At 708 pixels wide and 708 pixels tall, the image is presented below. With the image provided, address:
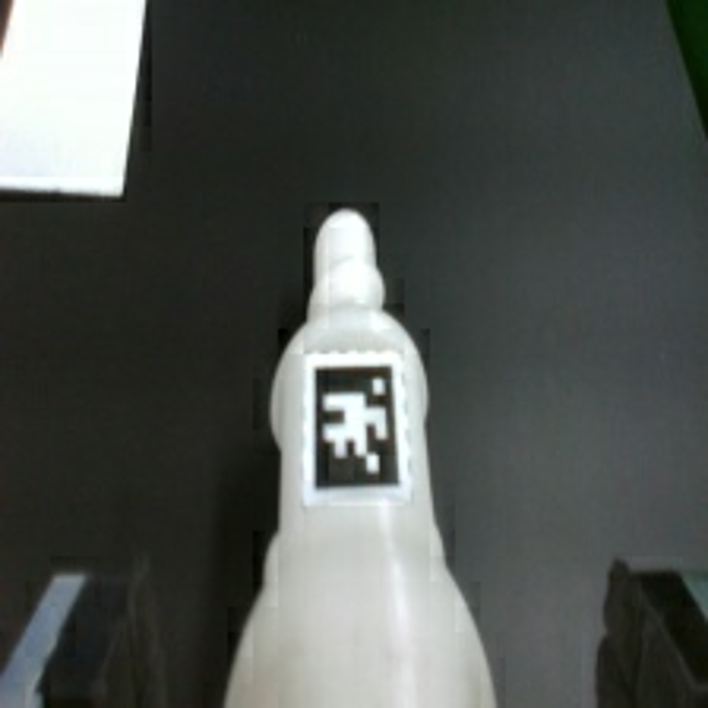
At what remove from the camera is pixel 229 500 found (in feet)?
0.51

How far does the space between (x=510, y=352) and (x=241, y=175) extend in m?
0.11

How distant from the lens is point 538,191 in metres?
0.21

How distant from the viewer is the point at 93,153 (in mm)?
186

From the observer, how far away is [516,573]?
6.26 inches

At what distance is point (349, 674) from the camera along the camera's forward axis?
0.09 metres

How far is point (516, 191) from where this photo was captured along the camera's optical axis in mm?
208

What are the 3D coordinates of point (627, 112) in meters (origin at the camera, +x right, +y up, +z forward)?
(0.123, 0.061, 0.231)

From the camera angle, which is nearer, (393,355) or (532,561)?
(393,355)

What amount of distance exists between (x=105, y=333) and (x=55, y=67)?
0.242ft

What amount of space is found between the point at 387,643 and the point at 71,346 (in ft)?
0.41

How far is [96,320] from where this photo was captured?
16.7cm

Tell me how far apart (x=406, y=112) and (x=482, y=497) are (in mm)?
99

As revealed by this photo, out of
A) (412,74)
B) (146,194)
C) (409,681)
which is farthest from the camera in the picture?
(412,74)

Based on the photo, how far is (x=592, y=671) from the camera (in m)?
0.15

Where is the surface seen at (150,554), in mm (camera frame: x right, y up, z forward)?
(-61, -34, 147)

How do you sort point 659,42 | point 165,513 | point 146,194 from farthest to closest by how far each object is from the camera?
point 659,42 → point 146,194 → point 165,513

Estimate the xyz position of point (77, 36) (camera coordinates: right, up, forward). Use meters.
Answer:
(-0.113, 0.070, 0.201)

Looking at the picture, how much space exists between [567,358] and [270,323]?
10.9 cm

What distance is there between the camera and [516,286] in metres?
0.19

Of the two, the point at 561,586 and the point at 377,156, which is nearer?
the point at 561,586

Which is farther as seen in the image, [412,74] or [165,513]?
[412,74]

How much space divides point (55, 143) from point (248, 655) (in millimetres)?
144
